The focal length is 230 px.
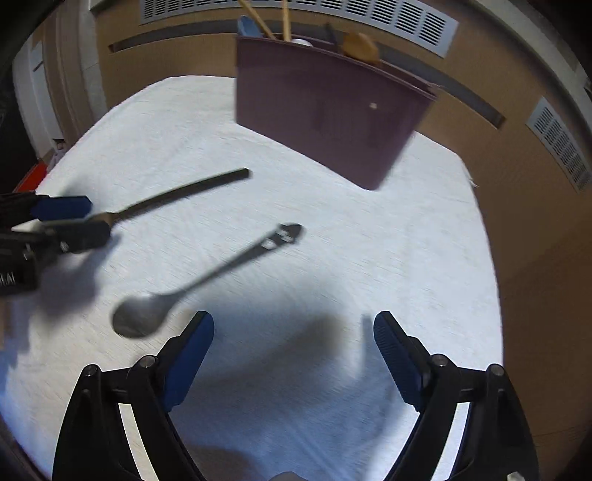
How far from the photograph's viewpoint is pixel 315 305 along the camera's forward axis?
0.427 ft

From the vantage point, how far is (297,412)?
0.319ft

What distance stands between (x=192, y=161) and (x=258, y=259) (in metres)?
0.114

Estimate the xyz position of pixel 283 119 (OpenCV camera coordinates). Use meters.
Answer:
(-0.010, -0.121, 0.185)

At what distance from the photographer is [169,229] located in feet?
0.458

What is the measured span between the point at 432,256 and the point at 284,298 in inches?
5.04

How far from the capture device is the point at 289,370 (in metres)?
0.109

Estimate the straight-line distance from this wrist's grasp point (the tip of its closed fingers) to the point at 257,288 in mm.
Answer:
27

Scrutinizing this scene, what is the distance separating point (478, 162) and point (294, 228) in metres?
0.403

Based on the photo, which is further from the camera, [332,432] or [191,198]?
[191,198]

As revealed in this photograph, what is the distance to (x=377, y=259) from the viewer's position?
0.154 meters

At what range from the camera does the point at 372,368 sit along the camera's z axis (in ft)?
0.377

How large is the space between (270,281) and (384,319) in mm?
68

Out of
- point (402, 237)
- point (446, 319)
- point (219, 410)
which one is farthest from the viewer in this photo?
point (402, 237)

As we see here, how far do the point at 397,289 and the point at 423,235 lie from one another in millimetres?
66

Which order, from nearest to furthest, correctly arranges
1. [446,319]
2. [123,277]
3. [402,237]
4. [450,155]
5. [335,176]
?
[123,277], [446,319], [402,237], [335,176], [450,155]

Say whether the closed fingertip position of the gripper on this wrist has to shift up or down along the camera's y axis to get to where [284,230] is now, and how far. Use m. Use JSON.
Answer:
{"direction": "up", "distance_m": 0.050}

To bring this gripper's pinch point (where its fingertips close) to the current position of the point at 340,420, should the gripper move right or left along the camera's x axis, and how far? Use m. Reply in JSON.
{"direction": "right", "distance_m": 0.023}

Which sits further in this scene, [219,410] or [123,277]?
[123,277]

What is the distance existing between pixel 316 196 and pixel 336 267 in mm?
62

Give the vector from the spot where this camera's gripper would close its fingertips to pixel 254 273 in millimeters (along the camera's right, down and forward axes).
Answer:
(-25, -23, 6)

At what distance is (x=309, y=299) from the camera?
13.2 cm

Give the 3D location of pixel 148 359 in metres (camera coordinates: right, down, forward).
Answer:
(-0.054, 0.040, 0.064)

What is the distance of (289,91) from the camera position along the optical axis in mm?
158

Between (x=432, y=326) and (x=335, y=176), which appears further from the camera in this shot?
(x=335, y=176)

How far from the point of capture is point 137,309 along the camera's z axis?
4.20 inches

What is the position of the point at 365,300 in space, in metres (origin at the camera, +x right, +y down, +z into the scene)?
(0.045, 0.031, 0.137)
